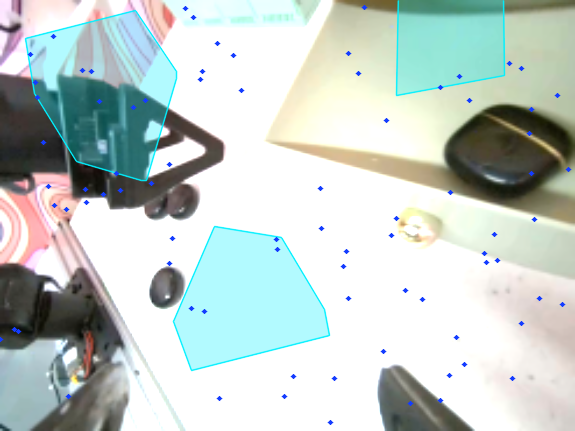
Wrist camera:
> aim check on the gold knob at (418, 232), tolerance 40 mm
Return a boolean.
false
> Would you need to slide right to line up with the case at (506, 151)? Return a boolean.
true
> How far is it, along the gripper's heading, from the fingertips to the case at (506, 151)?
96 mm
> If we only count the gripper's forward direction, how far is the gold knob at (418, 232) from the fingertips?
69 mm
